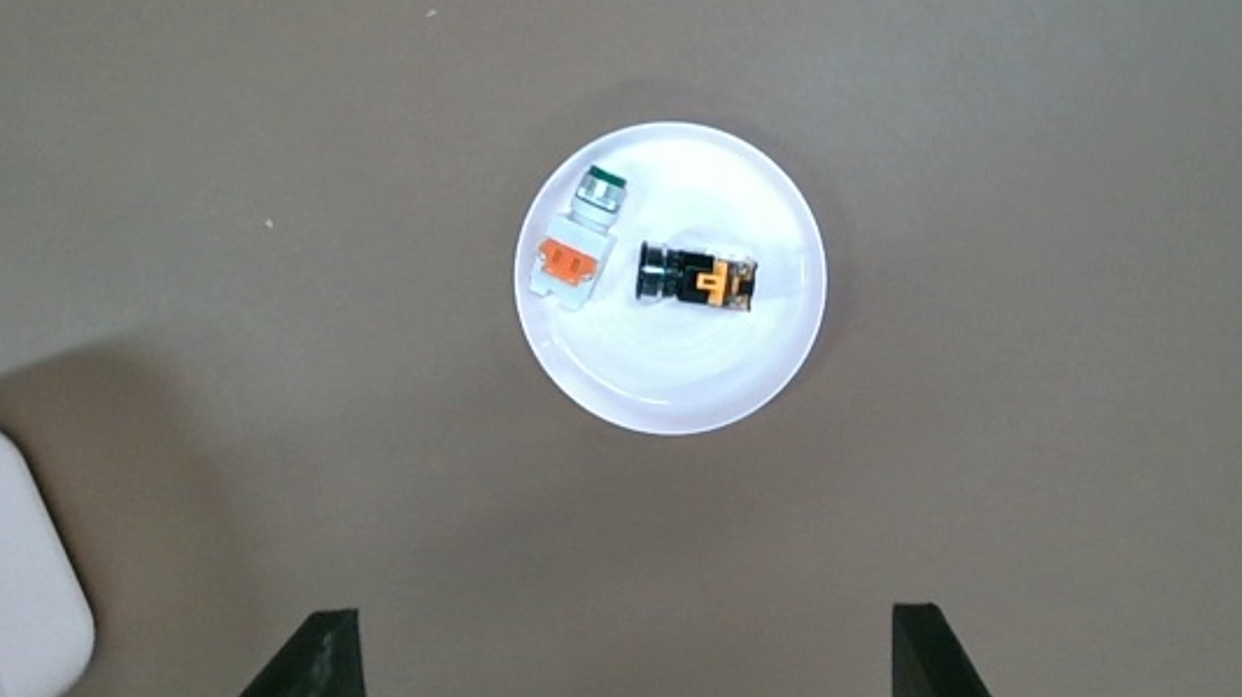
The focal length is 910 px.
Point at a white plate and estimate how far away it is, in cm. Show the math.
Position in the image: (667, 367)
Opposite edges: (516, 279), (826, 279)
Size in the image = 826 - 516 = 310 px
Real size ≈ 18.4 cm
Distance from the camera = focal length × real size / size in the image = 910 × 18.4 / 310 = 54.0 cm
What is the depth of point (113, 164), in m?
0.573
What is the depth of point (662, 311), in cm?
55.2
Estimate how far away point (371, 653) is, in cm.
59.3
